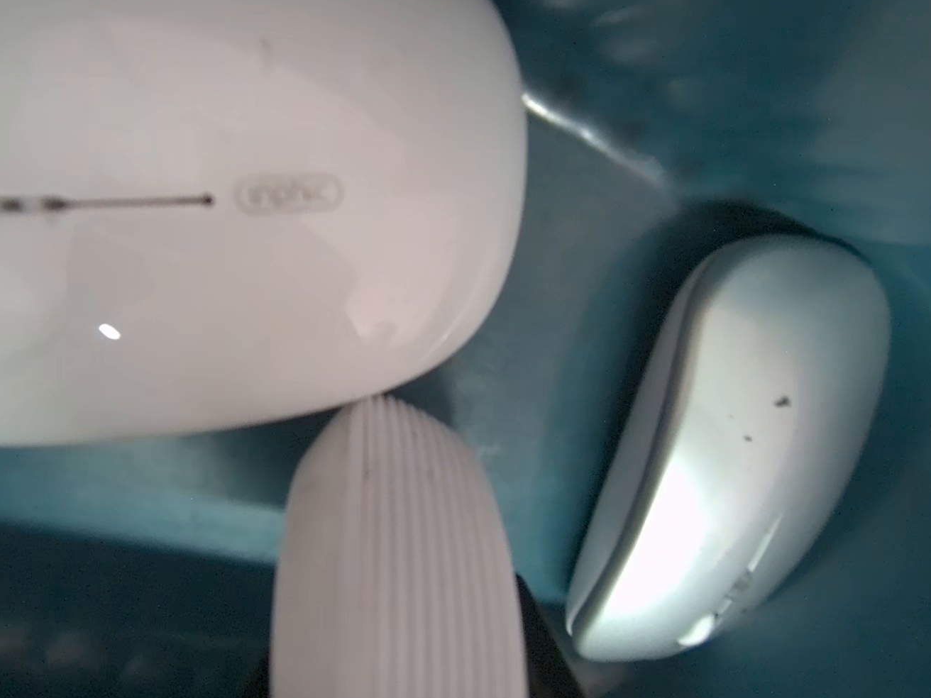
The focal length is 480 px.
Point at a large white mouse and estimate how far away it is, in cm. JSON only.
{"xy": [763, 379], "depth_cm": 9.5}
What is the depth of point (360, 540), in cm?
6.5
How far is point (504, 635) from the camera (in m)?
0.064
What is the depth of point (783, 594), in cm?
12.9
